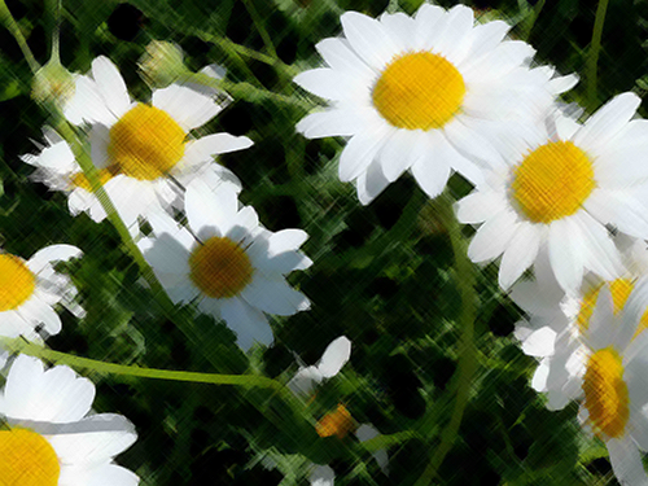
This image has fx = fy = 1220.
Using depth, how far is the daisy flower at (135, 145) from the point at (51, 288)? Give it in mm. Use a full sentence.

The segment joining the daisy flower at (135, 145) and the point at (51, 288) has a length of 30 mm.

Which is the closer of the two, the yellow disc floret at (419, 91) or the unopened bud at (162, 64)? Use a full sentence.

Of the yellow disc floret at (419, 91) and the unopened bud at (162, 64), the lower depth value goes to the yellow disc floret.

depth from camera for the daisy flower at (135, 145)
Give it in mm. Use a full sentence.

The daisy flower at (135, 145) has a depth from the camera of 216 mm.

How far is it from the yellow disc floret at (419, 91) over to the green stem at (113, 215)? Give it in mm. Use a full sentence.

The yellow disc floret at (419, 91) and the green stem at (113, 215) sit about 52 mm from each other.

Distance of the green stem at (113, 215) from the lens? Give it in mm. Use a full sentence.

Looking through the camera, the green stem at (113, 215) is about 192 mm away.

